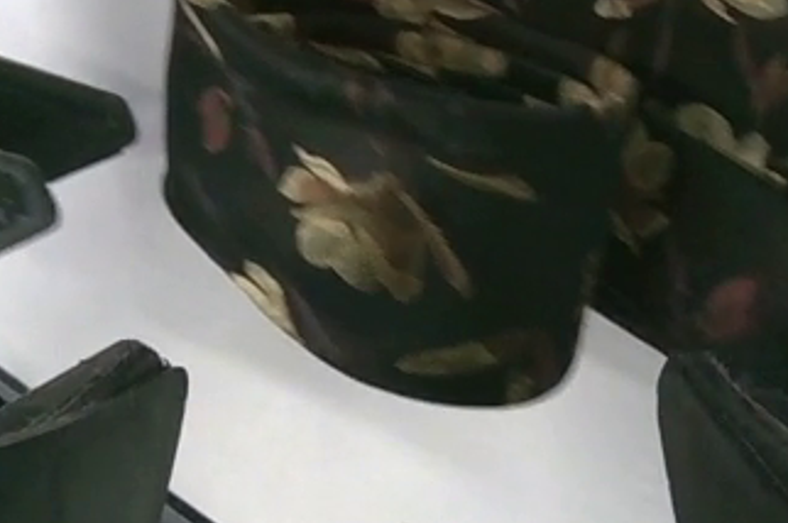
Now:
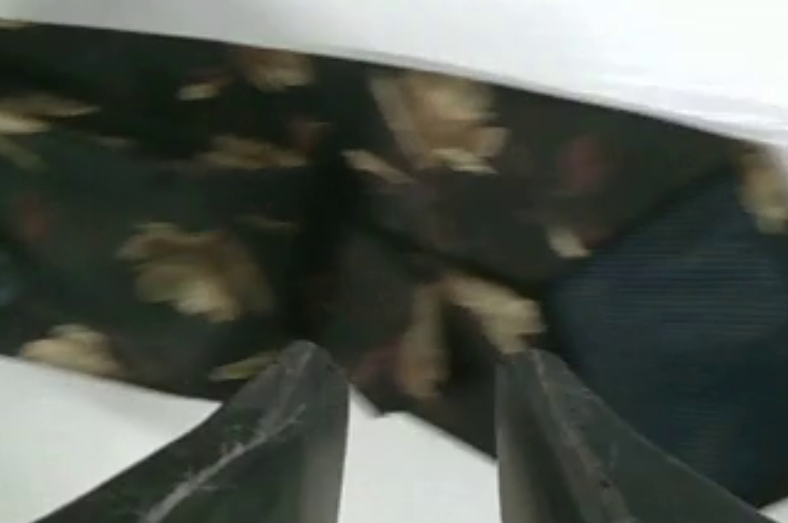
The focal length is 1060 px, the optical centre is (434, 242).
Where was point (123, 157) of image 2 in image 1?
moved
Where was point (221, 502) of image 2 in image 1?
on the gripper
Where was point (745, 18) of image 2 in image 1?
out of view
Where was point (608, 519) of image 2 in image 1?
on the gripper
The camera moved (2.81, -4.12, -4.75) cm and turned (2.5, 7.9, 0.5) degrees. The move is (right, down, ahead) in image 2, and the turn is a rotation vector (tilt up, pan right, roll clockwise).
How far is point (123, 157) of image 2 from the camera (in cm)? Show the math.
Same point in image 1: it moved, so can't triangulate
Depth ~ 20.9 cm
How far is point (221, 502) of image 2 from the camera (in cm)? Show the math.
Same point in image 1: it moves with the camera, so can't triangulate
Depth ~ 8.7 cm
